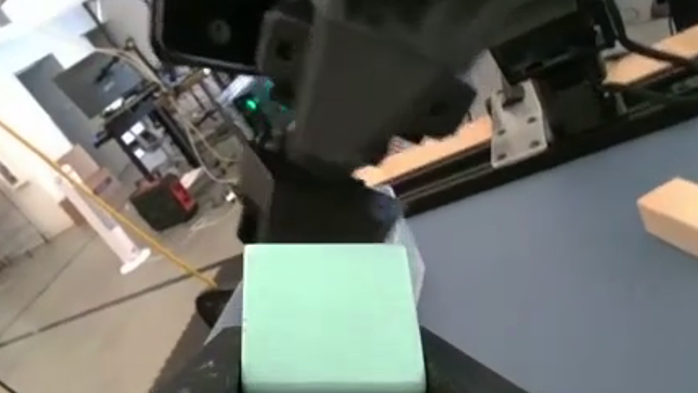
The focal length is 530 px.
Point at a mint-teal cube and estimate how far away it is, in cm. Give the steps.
Position in the image: (330, 344)
Edge pixels: (242, 338), (419, 338)
Apparent size = 419 - 242 = 177 px
Actual size ≈ 3.0 cm
Depth = focal length × actual size / apparent size = 530 × 3.0 / 177 = 9.0 cm
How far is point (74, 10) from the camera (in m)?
4.789
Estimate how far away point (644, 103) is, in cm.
44.2
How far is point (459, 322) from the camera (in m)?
0.400
